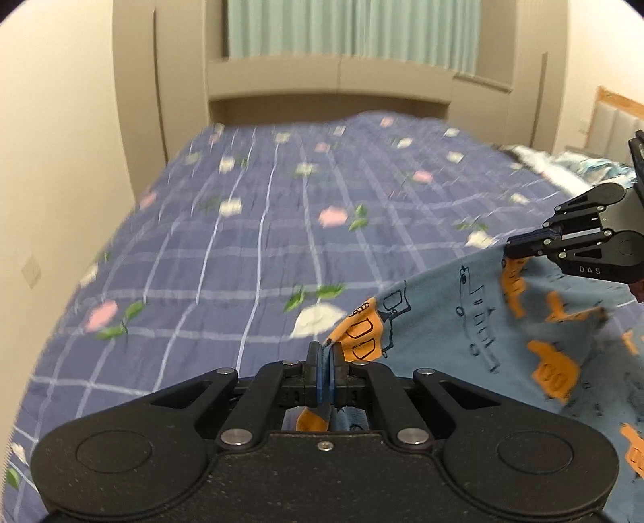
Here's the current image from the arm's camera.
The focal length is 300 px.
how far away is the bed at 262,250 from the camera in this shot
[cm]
38.6 cm

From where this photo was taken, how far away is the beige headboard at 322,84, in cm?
137.1 cm

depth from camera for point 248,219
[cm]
45.1 cm

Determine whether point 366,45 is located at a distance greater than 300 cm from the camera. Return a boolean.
false

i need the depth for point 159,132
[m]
1.364 m

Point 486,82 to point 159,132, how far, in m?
2.005 m

